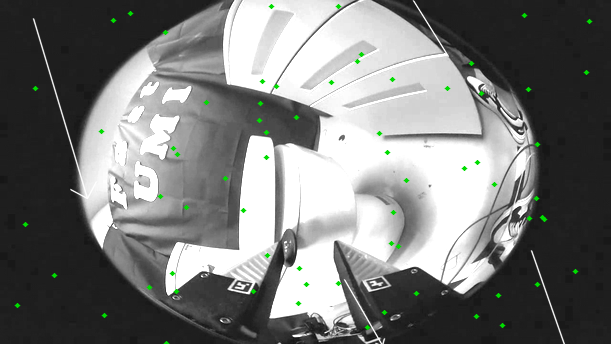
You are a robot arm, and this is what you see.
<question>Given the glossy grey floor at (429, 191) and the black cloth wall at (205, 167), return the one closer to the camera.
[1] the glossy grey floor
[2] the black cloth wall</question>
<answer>1</answer>
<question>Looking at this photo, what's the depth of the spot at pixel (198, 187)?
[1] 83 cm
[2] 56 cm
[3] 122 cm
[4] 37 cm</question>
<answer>1</answer>
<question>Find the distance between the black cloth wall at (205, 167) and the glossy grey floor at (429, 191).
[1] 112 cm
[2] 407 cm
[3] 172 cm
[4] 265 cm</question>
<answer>1</answer>
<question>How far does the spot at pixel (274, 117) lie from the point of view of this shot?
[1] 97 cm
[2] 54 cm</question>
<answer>1</answer>
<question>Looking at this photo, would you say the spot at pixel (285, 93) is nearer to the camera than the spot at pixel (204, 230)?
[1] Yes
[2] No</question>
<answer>1</answer>
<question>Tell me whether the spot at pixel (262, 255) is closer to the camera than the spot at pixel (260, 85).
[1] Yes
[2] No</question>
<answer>1</answer>
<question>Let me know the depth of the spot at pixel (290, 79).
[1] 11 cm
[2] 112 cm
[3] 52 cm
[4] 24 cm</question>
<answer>4</answer>
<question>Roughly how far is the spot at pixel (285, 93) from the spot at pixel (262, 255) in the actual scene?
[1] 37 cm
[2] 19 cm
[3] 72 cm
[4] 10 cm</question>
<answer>1</answer>
